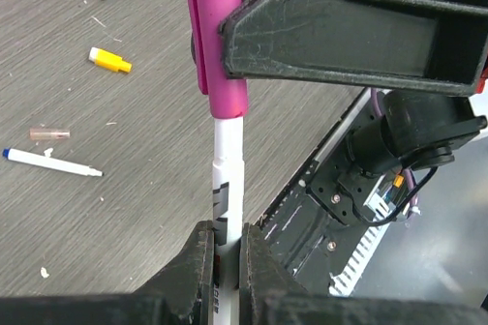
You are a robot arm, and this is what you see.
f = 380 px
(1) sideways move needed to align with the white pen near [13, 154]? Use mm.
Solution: 185 mm to the left, roughly.
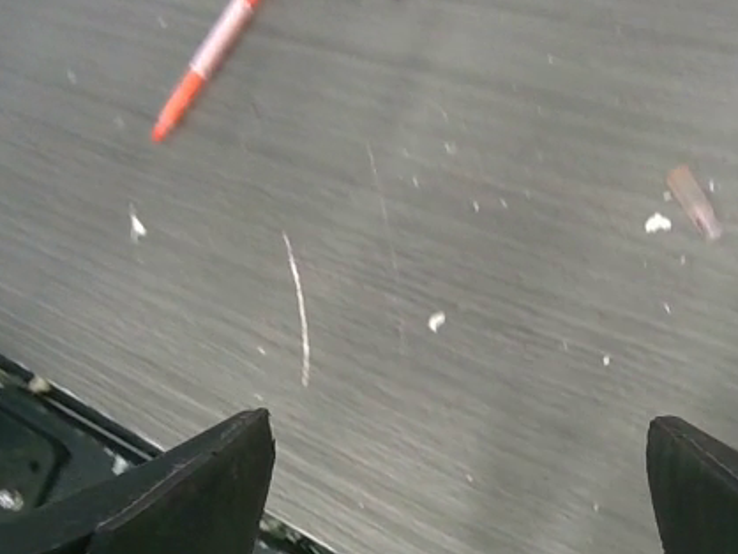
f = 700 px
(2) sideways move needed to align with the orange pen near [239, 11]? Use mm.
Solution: 125 mm to the left, roughly.
